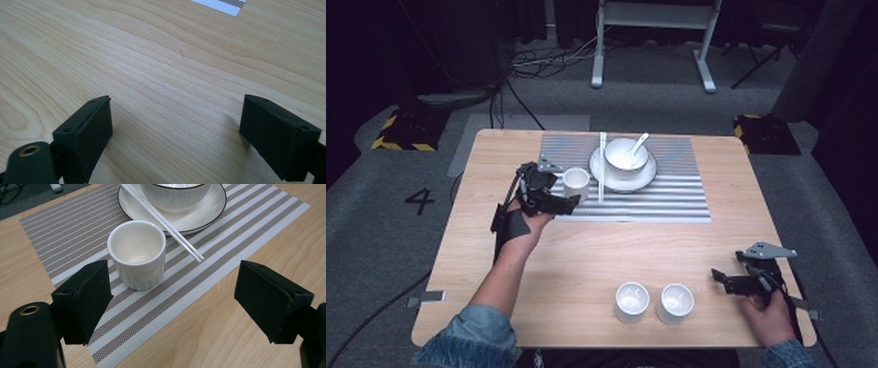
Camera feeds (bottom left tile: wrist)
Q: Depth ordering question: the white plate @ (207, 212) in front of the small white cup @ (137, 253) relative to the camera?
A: nope
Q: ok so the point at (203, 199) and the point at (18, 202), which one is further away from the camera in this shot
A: the point at (18, 202)
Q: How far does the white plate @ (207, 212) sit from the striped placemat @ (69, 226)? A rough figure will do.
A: about 24 centimeters
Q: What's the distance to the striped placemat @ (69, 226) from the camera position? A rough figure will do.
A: about 29 centimeters
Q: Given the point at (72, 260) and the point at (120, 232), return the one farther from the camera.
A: the point at (72, 260)
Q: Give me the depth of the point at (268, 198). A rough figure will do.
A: about 33 centimeters
